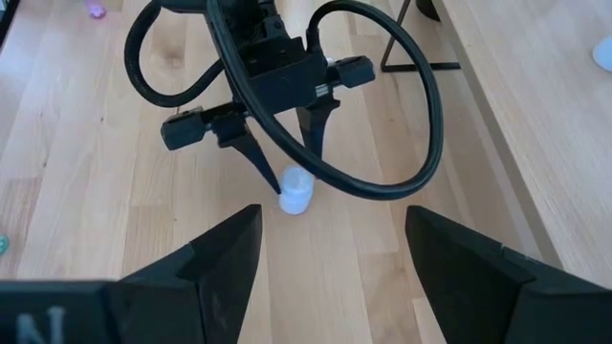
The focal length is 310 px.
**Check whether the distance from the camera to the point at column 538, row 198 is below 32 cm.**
yes

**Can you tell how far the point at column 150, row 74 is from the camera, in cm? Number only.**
40.3

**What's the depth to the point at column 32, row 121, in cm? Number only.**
35.9

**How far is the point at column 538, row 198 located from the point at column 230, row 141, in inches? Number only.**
8.9

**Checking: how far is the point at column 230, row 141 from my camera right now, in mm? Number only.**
249

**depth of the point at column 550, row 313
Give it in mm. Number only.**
52

